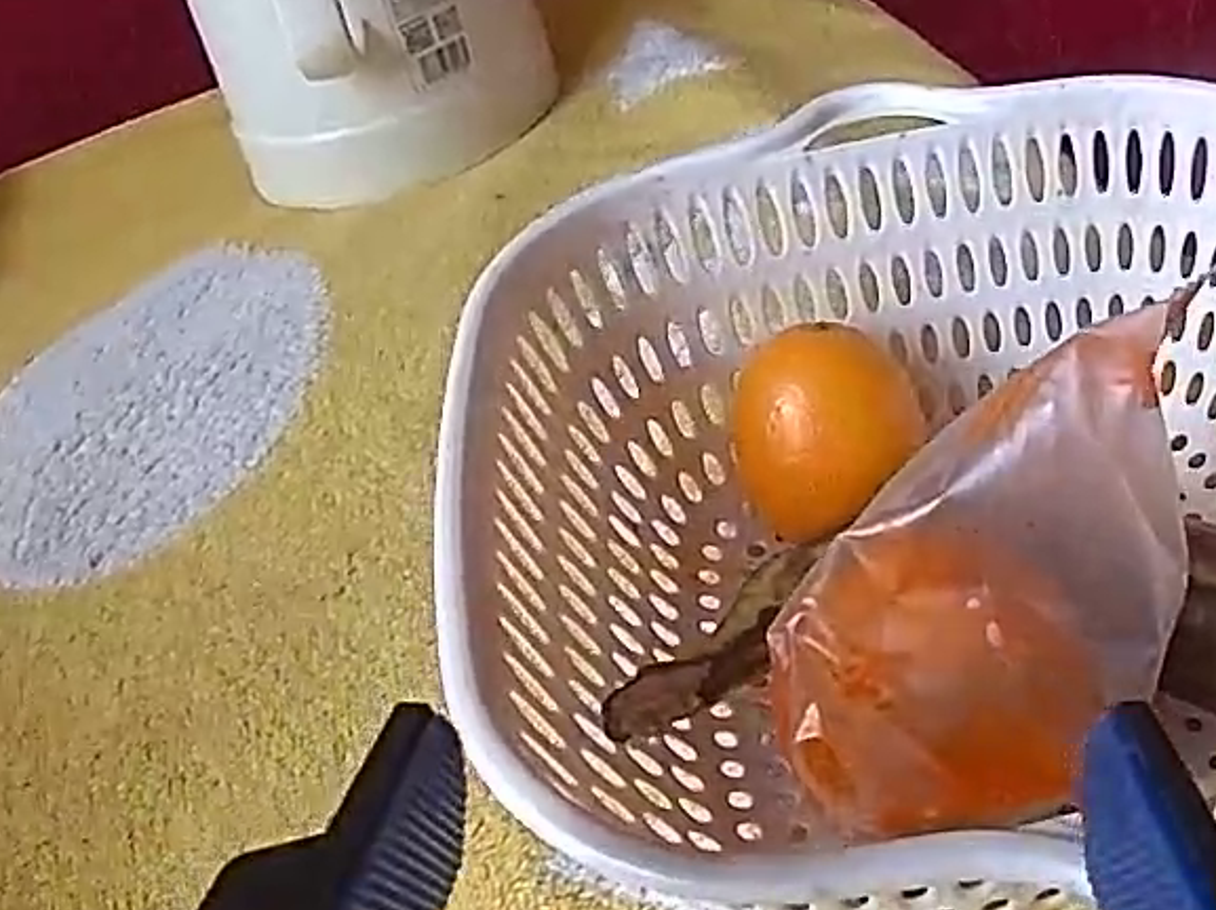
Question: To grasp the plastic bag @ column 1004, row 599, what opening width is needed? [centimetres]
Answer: 4.4 centimetres

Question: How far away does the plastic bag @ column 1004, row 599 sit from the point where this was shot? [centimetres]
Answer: 16.3 centimetres

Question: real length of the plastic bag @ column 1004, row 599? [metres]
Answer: 0.065 metres

